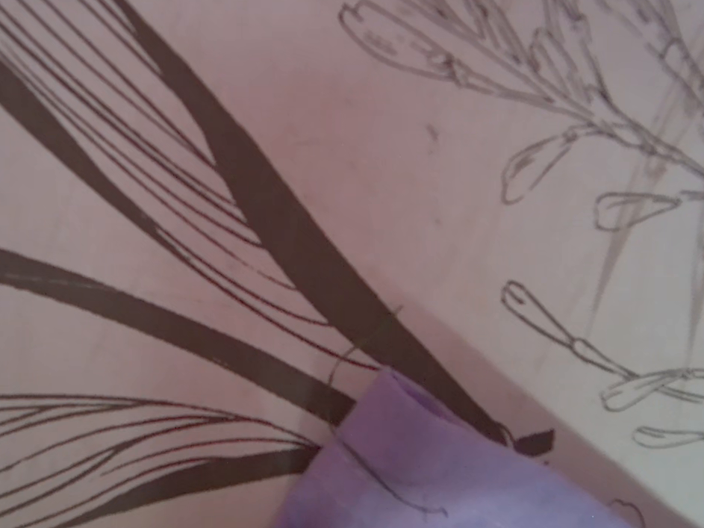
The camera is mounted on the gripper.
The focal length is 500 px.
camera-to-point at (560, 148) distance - 97 mm.
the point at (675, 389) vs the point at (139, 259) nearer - The point at (139, 259).
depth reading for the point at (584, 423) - 104 mm.
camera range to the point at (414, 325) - 93 mm.
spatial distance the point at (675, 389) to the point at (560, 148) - 51 mm.
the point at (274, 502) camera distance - 89 mm.
